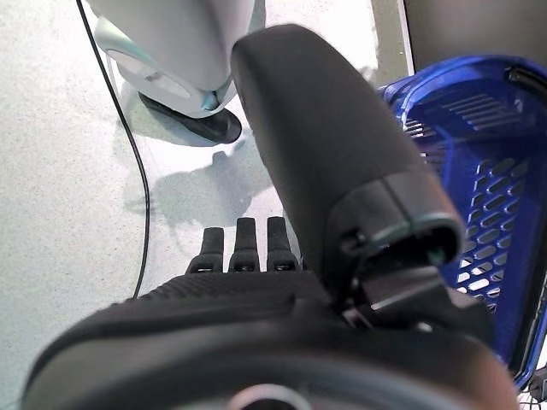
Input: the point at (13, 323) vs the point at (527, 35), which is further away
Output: The point at (13, 323), I'd say.
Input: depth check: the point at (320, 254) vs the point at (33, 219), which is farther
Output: Probably the point at (33, 219).
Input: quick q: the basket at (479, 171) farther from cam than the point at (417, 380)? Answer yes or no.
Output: Yes.
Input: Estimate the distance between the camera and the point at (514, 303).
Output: Somewhere near 381 millimeters.
